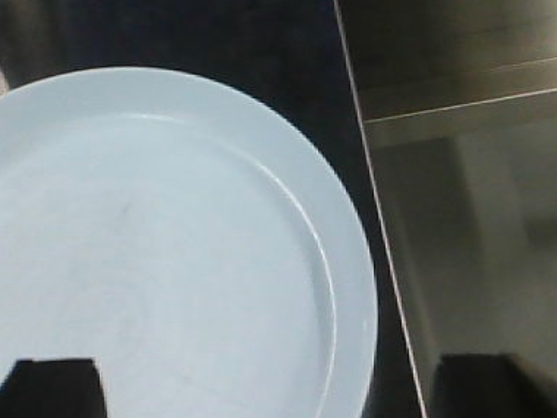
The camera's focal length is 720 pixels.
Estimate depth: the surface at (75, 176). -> 10.8 in
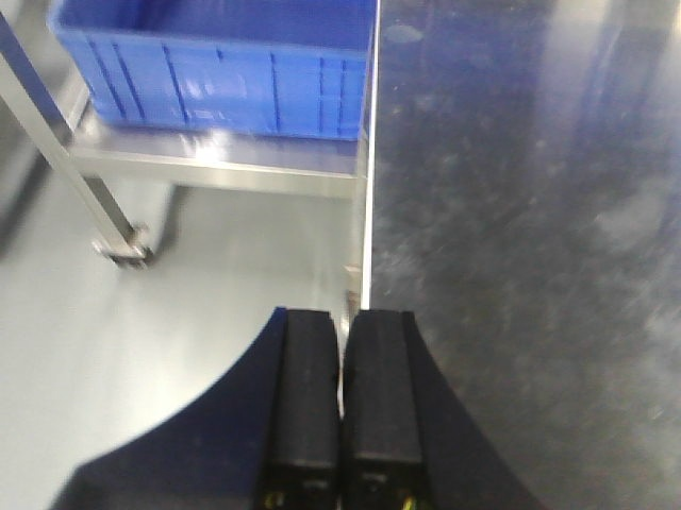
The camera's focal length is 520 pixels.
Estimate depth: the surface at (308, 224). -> 48.1 in
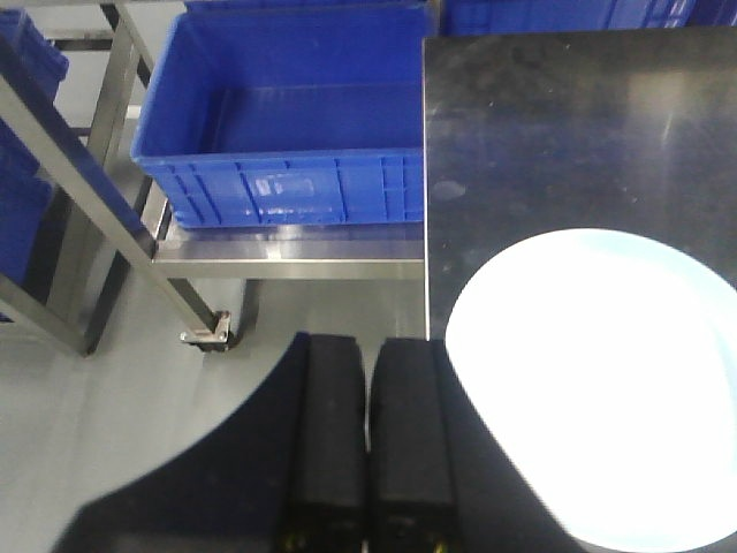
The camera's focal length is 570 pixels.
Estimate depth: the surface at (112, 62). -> 53.2 in
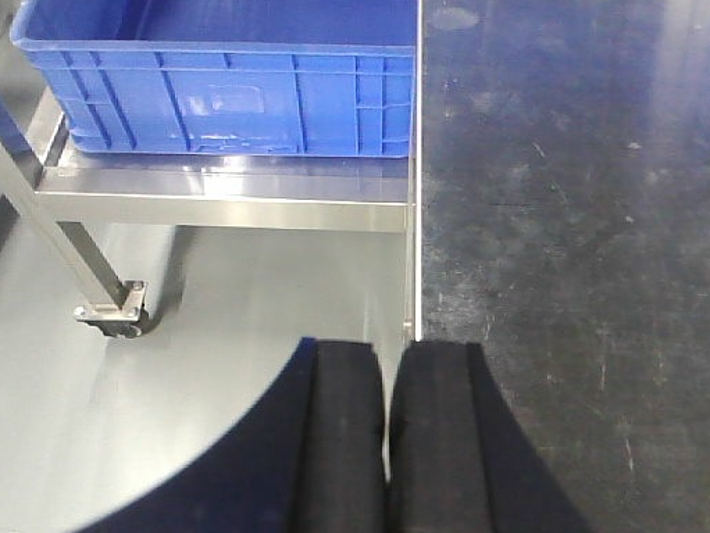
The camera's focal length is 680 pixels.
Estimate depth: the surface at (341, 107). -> 29.6 in
